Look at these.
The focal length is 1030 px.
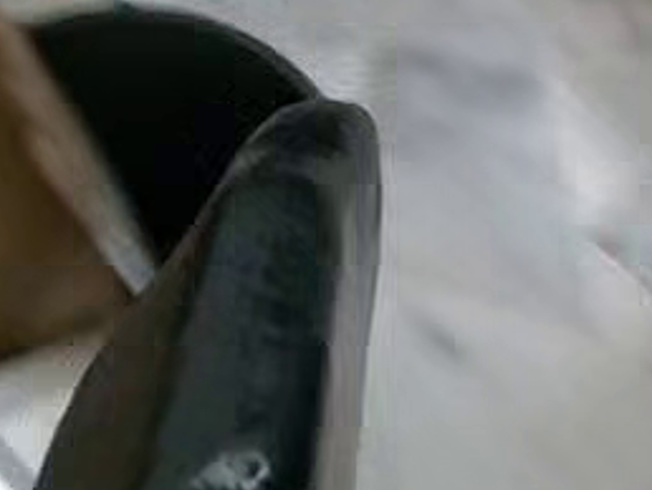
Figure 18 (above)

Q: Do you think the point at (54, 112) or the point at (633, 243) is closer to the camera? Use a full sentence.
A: Of the point at (54, 112) and the point at (633, 243), the shallower in depth is the point at (54, 112).
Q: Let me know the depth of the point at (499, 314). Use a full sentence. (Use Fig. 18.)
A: Seen from the camera, the point at (499, 314) lies at a depth of 82 centimetres.
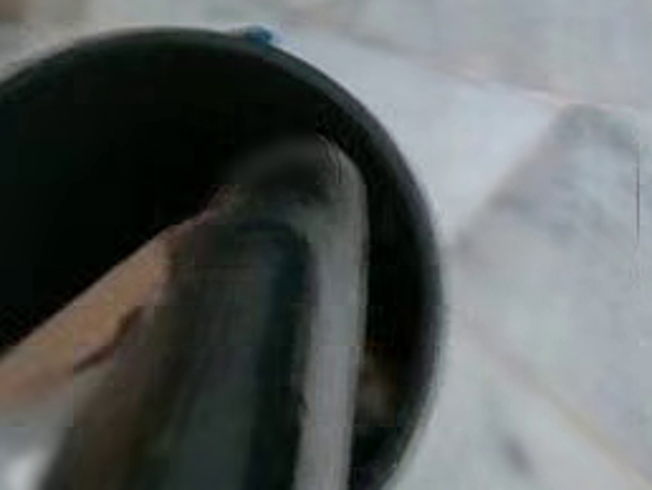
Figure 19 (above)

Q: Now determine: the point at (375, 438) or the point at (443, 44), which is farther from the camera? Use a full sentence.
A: Between the point at (443, 44) and the point at (375, 438), the one that lies farther from the camera is the point at (443, 44).
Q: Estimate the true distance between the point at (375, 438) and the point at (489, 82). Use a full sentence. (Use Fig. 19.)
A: As the crow flies, the point at (375, 438) to the point at (489, 82) is 38 centimetres.
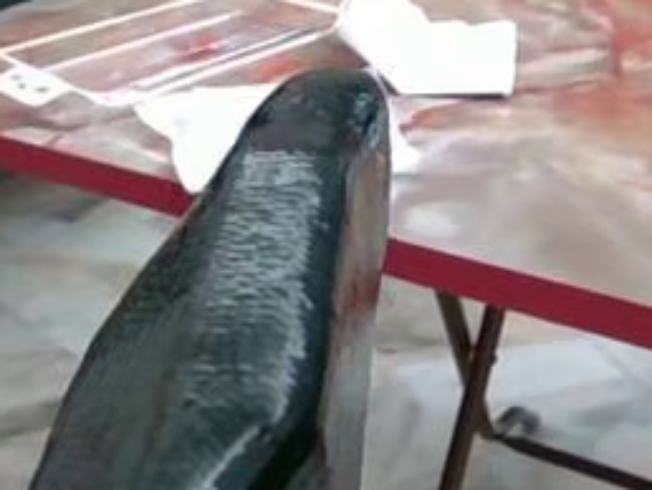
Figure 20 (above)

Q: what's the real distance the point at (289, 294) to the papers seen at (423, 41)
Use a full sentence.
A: A straight line from the point at (289, 294) to the papers seen at (423, 41) would be 52 centimetres long.
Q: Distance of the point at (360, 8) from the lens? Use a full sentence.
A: From the lens, the point at (360, 8) is about 54 centimetres away.
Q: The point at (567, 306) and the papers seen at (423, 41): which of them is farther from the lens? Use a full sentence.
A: Between the point at (567, 306) and the papers seen at (423, 41), the more distant from the lens is the papers seen at (423, 41).
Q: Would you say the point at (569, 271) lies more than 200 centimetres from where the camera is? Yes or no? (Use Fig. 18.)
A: No.
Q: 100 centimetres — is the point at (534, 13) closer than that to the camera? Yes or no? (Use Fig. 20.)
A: Yes.
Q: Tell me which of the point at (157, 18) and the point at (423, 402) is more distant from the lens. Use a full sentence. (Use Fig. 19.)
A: Comparing the point at (423, 402) and the point at (157, 18), the more distant object is the point at (157, 18).
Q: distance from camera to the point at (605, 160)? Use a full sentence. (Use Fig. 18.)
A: The estimated depth of the point at (605, 160) from the camera is 86 centimetres.
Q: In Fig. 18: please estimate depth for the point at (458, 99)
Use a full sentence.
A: The camera sees the point at (458, 99) at a depth of 88 centimetres.
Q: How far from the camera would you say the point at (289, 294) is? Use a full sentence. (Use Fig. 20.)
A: From the look of it, the point at (289, 294) is 6 centimetres from the camera.
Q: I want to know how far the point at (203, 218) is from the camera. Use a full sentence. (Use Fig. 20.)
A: From the look of it, the point at (203, 218) is 7 centimetres from the camera.
